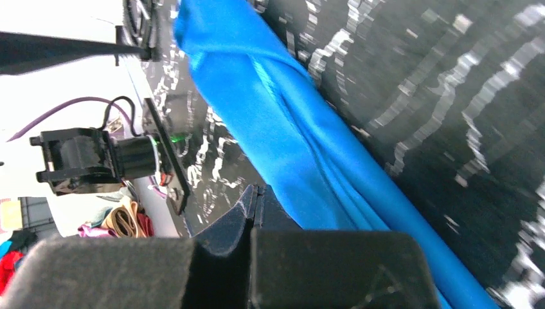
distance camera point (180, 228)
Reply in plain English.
The z-distance from the camera to point (180, 228) is 434 millimeters.

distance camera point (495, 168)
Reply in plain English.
The z-distance from the camera to point (495, 168) is 99 millimeters.

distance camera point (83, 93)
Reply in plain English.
The z-distance from the camera to point (83, 93) is 607 millimeters.

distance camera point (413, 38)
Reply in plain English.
The z-distance from the camera to point (413, 38) is 114 millimeters.

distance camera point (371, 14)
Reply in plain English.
The z-distance from the camera to point (371, 14) is 127 millimeters.

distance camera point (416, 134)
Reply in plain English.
The z-distance from the camera to point (416, 134) is 120 millimeters.

